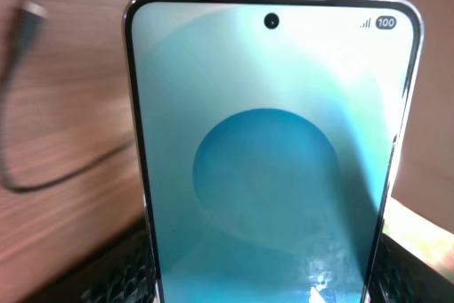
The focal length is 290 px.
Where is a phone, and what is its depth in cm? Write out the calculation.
Position in the image: (273, 75)
Endpoints: (138, 147), (398, 147)
Size in pixels = 398 − 138 = 260 px
True size ≈ 7.1 cm
Depth = focal length × true size ÷ size in pixels = 290 × 7.1 ÷ 260 = 7.9 cm
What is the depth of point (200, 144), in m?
0.079
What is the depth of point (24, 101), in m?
0.215
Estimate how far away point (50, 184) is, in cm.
27.6
